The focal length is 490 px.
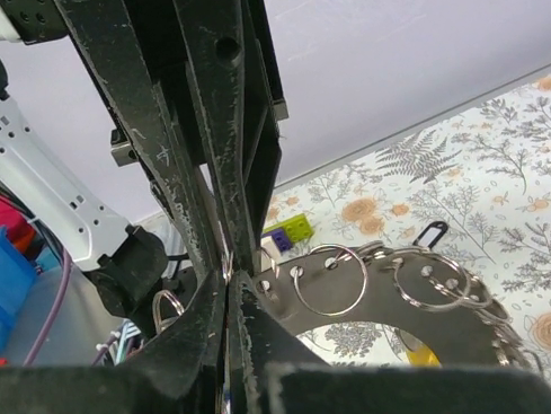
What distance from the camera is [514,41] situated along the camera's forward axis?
0.775 meters

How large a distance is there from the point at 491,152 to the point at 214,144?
1.775ft

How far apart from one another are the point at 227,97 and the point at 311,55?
2.092 feet

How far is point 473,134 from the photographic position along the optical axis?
2.164 feet

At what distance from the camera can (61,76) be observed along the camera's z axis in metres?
0.733

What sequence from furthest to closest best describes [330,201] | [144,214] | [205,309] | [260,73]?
[144,214]
[330,201]
[260,73]
[205,309]

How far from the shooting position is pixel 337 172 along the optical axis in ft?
2.397

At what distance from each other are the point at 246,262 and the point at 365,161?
0.586 meters

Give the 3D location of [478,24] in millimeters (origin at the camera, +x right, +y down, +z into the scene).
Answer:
(299, -271, 757)

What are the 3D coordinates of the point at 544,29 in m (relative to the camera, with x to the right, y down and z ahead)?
(0.401, -0.265, 0.771)

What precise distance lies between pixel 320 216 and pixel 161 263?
0.750ft

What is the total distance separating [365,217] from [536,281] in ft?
0.709

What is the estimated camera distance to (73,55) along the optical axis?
71.9 centimetres

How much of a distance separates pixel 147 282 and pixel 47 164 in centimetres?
16.6

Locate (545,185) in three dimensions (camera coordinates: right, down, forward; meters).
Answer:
(0.282, -0.022, 0.537)

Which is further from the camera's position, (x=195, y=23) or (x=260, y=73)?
(x=260, y=73)

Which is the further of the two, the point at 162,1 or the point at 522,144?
the point at 522,144

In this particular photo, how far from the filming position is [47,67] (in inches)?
28.48

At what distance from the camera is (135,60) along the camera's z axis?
15.2 centimetres

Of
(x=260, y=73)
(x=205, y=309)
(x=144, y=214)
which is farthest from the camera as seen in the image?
(x=144, y=214)

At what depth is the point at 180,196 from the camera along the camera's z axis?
155 mm

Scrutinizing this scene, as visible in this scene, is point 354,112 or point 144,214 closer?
point 354,112

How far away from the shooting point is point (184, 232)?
155 millimetres
